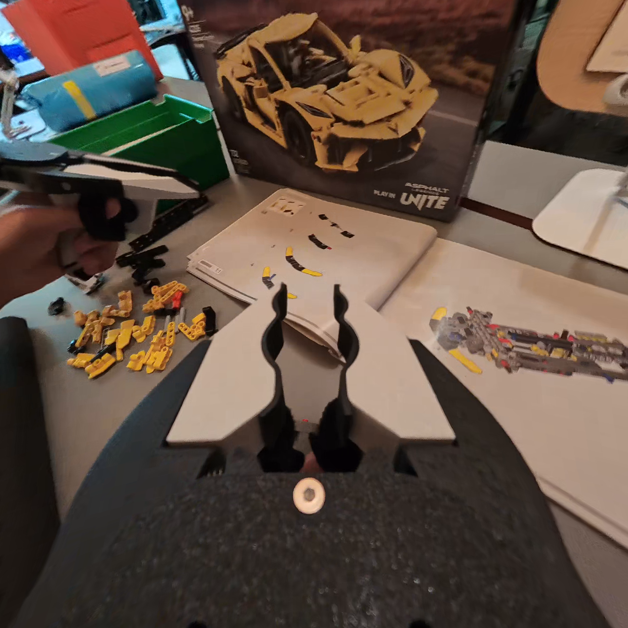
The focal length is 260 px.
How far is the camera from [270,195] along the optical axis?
1.415 ft

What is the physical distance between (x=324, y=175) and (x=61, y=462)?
1.396ft

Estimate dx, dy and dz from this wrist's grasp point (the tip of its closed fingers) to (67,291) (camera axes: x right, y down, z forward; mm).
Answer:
(-340, -16, 212)

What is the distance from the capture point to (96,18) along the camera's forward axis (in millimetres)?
871

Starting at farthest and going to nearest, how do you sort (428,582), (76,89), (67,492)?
(76,89) → (67,492) → (428,582)

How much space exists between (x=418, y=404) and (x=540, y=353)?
208 mm

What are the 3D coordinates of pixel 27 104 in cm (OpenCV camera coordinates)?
(-199.8, -146.4, 183.9)

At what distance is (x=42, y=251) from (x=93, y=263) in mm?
40

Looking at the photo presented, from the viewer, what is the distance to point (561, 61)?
0.20m

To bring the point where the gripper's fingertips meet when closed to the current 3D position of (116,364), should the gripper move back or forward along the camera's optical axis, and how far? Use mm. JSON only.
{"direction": "forward", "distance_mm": 124}

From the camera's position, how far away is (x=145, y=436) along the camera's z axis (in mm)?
64

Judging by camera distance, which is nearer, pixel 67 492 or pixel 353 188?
pixel 67 492

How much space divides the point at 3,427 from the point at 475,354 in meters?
0.41

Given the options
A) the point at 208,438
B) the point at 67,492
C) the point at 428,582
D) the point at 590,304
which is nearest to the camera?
the point at 428,582

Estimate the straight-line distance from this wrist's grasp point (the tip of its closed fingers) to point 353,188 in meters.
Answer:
0.27

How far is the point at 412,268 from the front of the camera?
284 mm

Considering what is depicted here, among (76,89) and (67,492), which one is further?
(76,89)

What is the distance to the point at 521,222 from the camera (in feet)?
1.00

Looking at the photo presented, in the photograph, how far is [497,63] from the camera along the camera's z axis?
0.690 ft

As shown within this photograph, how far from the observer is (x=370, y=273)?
27.1 centimetres

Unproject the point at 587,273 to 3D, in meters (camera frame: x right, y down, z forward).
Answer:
(0.261, -0.039, 0.251)

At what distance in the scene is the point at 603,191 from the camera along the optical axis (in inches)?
12.09

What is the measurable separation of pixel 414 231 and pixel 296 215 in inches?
6.69

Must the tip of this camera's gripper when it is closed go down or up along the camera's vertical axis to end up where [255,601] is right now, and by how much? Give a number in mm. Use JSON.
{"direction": "down", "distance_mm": 57}

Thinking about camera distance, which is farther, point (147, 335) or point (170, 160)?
point (170, 160)

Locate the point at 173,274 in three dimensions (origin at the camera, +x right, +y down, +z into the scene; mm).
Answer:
(-186, -52, 349)

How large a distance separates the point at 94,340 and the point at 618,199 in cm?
60.5
